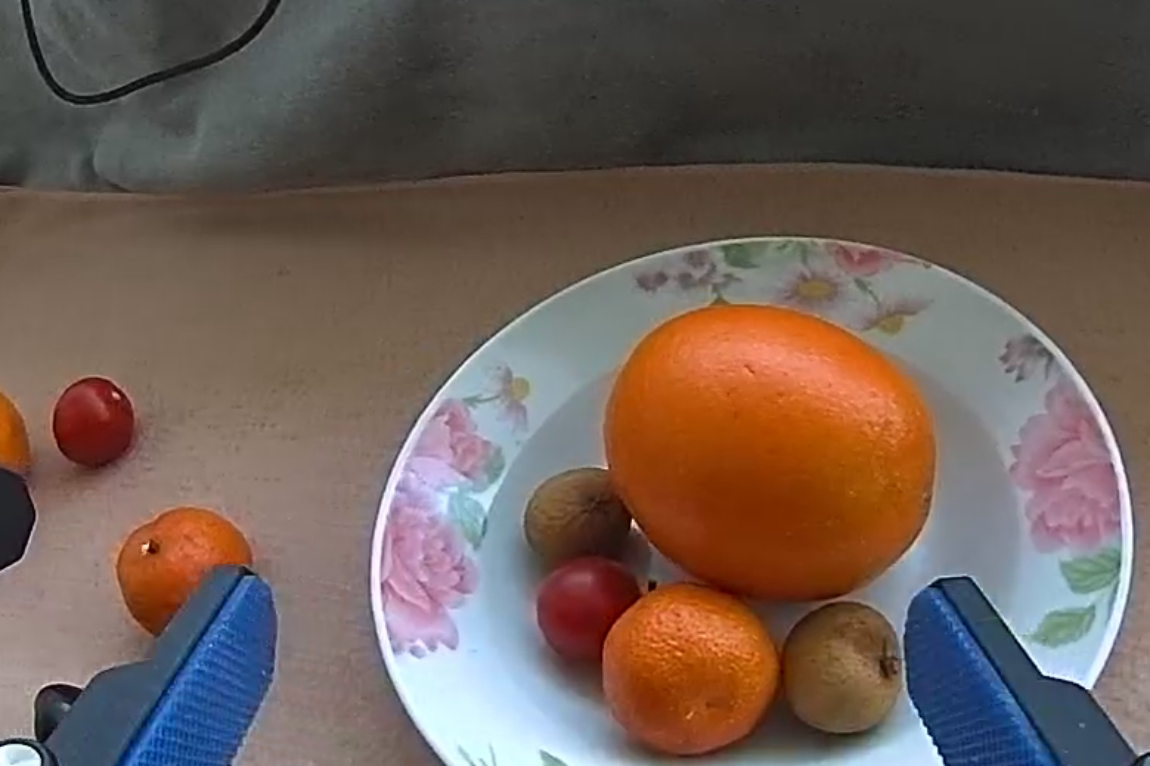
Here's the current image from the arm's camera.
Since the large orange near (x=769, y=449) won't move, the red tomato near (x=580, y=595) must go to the right in the image to meet it.
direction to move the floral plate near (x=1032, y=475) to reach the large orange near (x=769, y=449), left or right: left
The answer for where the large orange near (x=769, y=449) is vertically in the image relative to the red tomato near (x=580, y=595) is up.
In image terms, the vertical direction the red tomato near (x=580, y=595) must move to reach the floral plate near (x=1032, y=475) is up.
